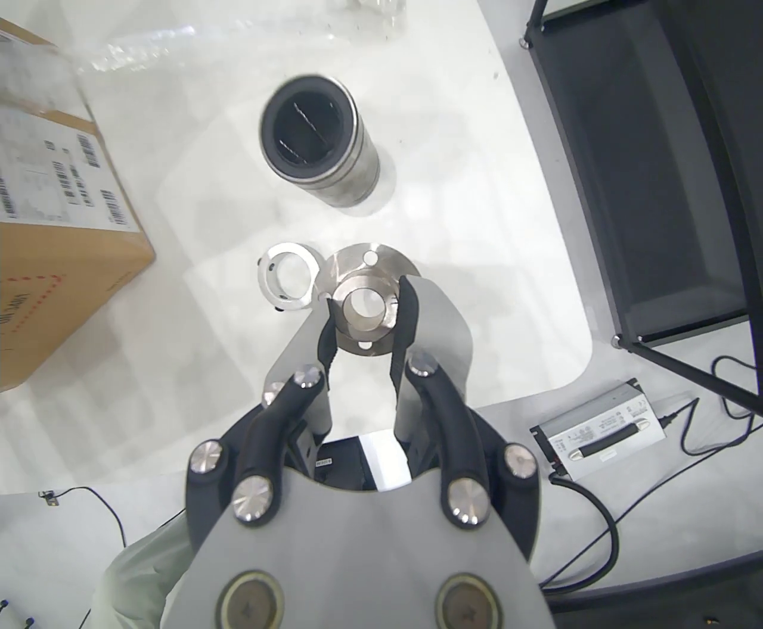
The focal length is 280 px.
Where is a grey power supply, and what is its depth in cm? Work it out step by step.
Position in the image: (599, 429)
Endpoints: (584, 404), (611, 459)
Size in the image = √((611 − 584)² + (459 − 404)²) = 61 px
True size ≈ 14.1 cm
Depth = focal length × true size ÷ size in the image = 280 × 14.1 ÷ 61 = 64.7 cm
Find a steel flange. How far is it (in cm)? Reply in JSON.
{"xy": [366, 301], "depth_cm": 12.7}
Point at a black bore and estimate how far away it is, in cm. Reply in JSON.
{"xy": [318, 148], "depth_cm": 18.6}
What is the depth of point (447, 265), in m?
0.196
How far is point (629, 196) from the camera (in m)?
0.611
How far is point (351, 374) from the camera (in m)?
0.224
